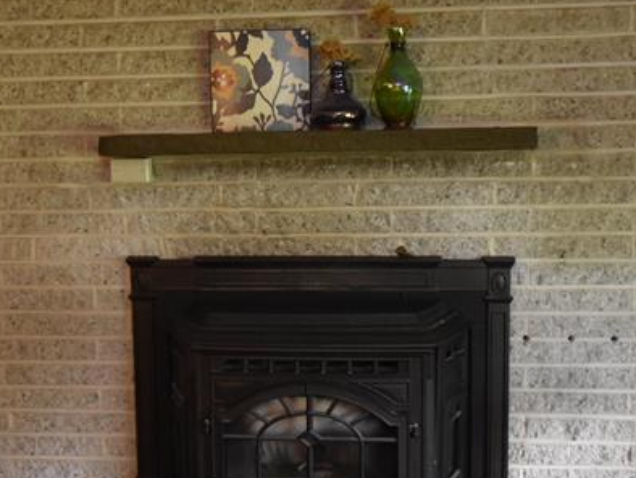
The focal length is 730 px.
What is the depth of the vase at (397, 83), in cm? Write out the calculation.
Opposite edges: (398, 24), (398, 129)
True size ≈ 28.9 cm
Size in pixels = 129 - 24 = 105 px
Depth = focal length · true size / size in pixels = 730 · 28.9 / 105 = 200.9 cm
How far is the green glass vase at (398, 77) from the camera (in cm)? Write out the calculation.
Opposite edges: (405, 28), (392, 129)
True size ≈ 28.2 cm
Size in pixels = √((405 - 392)² + (129 - 28)²) = 102 px
Depth = focal length · true size / size in pixels = 730 · 28.2 / 102 = 201.8 cm
